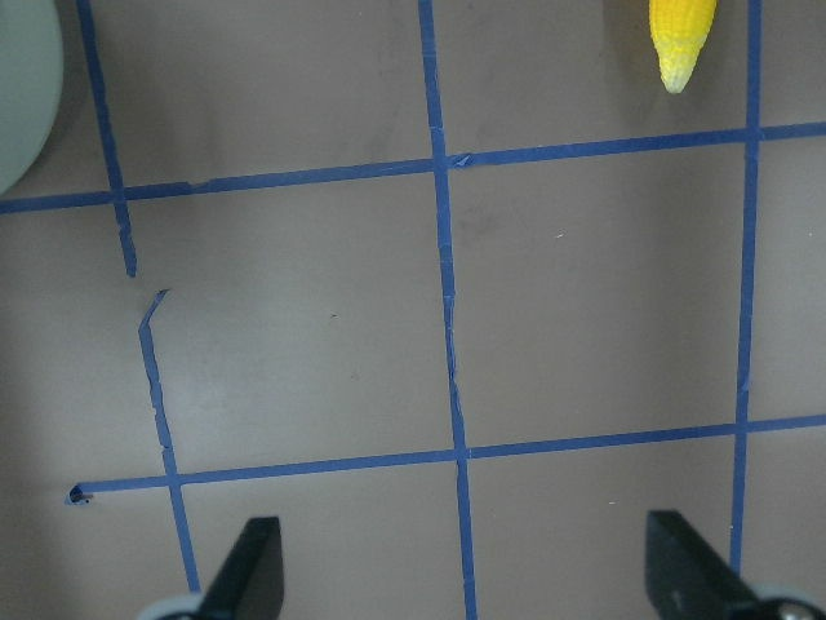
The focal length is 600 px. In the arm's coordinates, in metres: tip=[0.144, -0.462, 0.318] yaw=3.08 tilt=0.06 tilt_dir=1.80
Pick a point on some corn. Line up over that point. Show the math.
Corn: at (680, 22)
Going straight down, the gripper lands at: (426, 319)
Error right in the image ≈ 0.173 m
Error up in the image ≈ 0.204 m
Image right, in the arm's axes = (cos(yaw), sin(yaw)) = (cos(3.08), sin(3.08)) = (-0.998, 0.062)
Image up, in the arm's axes = (-sin(yaw), cos(yaw)) = (-0.062, -0.998)
Move = error right · image right + error up · image up = 0.173 · (-0.998, 0.062) + 0.204 · (-0.062, -0.998) = (-0.185, -0.193) m
Target = tip + move = (0.144, -0.462) + (-0.185, -0.193) = (-0.041, -0.655) m
Distance to move = √((-0.185)² + (-0.193)²) = 0.267 m
Lined up before the move (within 0.02 m)? 0.267 ≥ 0.02, so no
